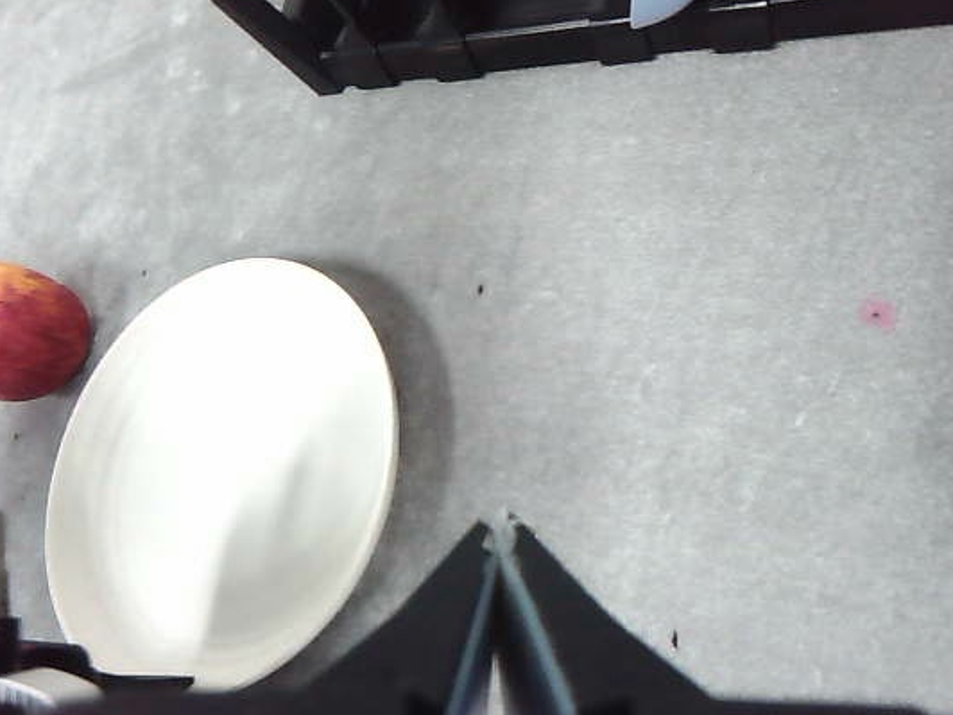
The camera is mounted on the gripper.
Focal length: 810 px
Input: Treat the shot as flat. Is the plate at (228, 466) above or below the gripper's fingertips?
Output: above
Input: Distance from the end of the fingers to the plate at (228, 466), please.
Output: about 11.9 inches
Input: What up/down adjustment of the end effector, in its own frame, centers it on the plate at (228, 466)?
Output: 4.2 inches down
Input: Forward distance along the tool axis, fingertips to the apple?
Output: about 11.1 inches
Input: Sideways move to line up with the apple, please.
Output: 10.0 inches left
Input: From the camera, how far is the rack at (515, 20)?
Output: about 14.5 inches
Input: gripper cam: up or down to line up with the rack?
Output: up
